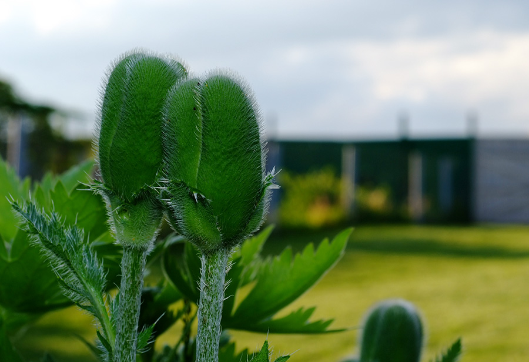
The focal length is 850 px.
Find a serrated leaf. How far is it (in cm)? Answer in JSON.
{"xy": [286, 282], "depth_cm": 21.7}
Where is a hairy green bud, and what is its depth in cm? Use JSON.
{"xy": [133, 141], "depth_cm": 16.6}
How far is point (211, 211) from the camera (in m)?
0.16
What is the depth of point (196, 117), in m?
0.16
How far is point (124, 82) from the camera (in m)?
0.17
